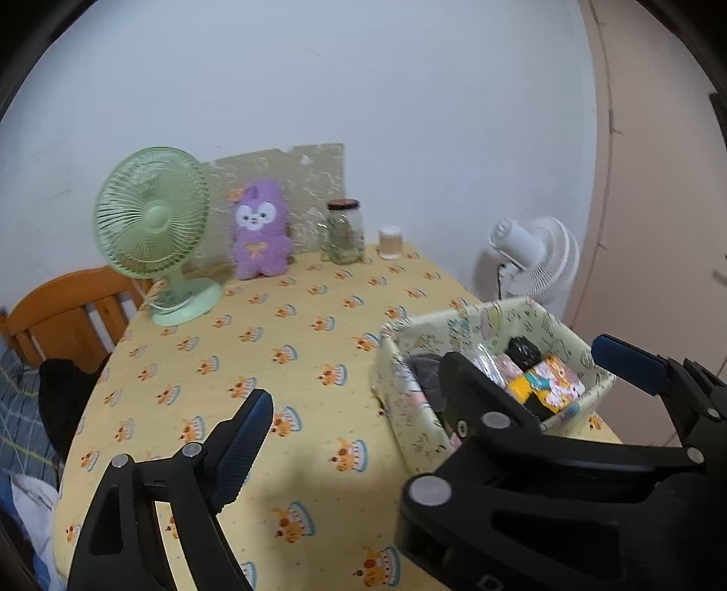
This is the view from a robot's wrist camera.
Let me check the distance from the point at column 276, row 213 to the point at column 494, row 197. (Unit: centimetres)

65.5

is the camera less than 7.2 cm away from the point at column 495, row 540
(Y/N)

Y

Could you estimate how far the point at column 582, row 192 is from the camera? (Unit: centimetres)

83.4

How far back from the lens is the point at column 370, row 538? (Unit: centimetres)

17.8

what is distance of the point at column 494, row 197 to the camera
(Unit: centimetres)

76.4

